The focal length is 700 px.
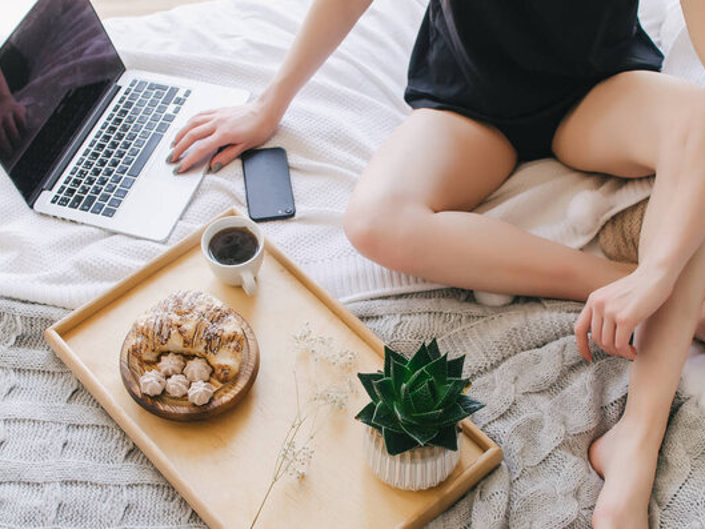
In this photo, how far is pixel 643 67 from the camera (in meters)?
1.10

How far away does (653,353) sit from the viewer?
35.8 inches

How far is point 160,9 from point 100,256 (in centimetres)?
110

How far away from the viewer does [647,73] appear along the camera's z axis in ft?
3.50

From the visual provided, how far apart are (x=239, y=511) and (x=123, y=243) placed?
0.48 metres

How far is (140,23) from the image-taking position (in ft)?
4.76

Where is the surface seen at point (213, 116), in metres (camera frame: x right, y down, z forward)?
(-0.24, -0.26, 1.23)

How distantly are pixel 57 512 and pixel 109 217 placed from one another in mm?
469

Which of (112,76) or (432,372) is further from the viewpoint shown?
(112,76)

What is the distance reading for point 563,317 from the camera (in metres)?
1.02

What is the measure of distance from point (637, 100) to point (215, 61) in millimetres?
771

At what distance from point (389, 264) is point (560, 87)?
0.39m

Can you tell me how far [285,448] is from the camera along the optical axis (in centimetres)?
87

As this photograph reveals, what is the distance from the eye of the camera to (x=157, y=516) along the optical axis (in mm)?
883

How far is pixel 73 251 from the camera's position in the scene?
111cm

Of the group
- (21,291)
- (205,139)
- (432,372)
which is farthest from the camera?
(205,139)

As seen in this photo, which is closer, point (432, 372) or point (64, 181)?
point (432, 372)

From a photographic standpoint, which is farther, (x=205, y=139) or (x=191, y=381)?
(x=205, y=139)

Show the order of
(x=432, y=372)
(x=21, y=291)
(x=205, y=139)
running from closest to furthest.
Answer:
(x=432, y=372) → (x=21, y=291) → (x=205, y=139)

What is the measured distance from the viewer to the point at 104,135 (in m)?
1.22

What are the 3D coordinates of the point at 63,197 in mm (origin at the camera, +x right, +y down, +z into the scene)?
(-478, -110, 1152)

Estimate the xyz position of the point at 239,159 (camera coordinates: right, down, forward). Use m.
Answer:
(-0.20, -0.19, 1.23)

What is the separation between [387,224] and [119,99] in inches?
23.6
